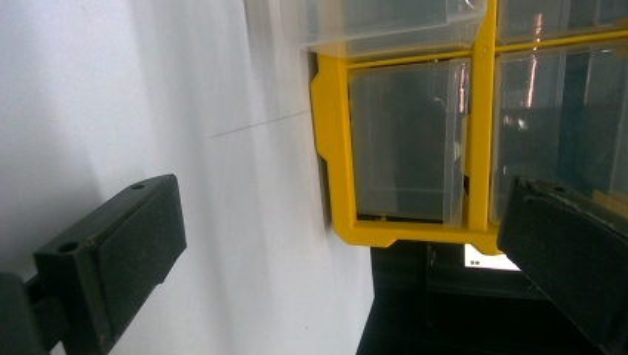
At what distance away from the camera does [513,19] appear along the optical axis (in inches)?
7.48

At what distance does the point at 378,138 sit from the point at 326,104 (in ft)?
0.15

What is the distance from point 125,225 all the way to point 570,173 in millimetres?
244

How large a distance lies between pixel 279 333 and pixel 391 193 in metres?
0.13

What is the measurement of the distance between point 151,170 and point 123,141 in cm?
1.4

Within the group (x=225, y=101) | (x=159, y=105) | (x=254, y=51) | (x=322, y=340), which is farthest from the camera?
(x=322, y=340)

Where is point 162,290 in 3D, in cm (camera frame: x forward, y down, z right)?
(11.3, 4.0, -5.3)

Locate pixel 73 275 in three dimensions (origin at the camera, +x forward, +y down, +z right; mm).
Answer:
(52, 16, -39)

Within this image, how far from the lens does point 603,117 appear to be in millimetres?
189

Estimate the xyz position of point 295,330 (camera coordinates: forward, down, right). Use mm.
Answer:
(218, 105, -12)

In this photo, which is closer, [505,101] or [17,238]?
[17,238]

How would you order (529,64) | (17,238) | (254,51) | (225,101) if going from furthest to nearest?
1. (529,64)
2. (254,51)
3. (225,101)
4. (17,238)

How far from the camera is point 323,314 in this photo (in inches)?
10.49

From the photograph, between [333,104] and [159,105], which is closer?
[159,105]

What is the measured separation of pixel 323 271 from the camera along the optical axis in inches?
10.45

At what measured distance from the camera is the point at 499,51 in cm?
19.6

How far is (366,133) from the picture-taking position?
0.790ft

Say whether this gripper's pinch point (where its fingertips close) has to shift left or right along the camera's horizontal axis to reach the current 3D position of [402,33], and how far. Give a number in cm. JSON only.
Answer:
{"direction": "right", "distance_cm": 2.6}

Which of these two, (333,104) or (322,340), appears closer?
(333,104)

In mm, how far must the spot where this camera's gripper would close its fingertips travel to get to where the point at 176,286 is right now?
69

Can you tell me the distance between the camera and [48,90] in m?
0.08

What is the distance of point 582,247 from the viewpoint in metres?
0.07

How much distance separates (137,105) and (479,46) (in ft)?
0.63

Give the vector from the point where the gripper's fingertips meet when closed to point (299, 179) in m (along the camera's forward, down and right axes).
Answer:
(0.108, -0.005, -0.018)

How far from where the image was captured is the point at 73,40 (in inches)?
3.31

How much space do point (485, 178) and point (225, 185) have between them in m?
0.17

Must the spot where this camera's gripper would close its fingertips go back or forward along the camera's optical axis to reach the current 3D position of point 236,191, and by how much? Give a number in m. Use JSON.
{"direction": "forward", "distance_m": 0.041}
